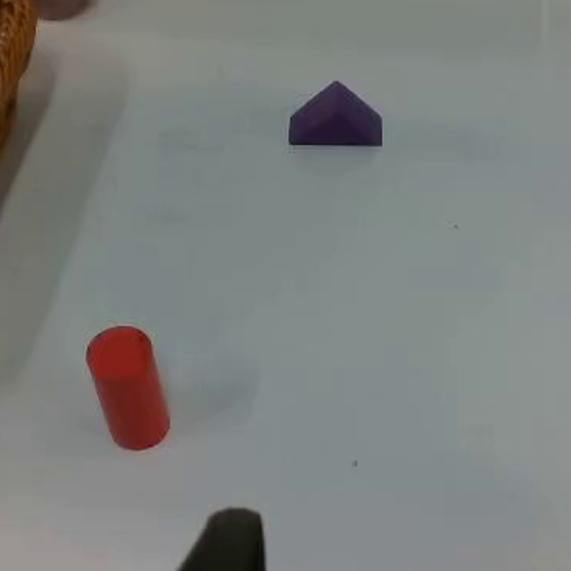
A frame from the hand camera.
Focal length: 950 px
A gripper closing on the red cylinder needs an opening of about 0.028 meters.
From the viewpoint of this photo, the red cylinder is 0.405 meters away.
